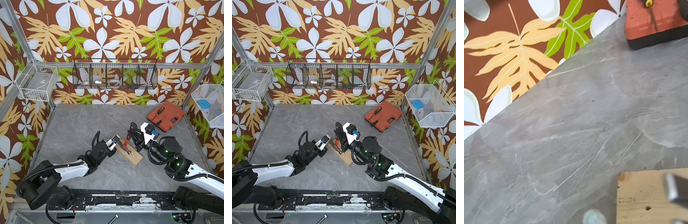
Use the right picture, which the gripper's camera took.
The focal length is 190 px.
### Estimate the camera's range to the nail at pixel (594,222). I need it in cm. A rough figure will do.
approximately 23 cm

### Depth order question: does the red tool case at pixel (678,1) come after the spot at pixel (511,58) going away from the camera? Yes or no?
no

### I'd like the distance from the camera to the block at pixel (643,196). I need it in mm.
approximately 185 mm

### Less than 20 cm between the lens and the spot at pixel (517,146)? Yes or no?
no

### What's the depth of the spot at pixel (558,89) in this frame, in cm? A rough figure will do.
approximately 47 cm

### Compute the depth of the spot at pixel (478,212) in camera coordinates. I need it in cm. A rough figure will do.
approximately 32 cm

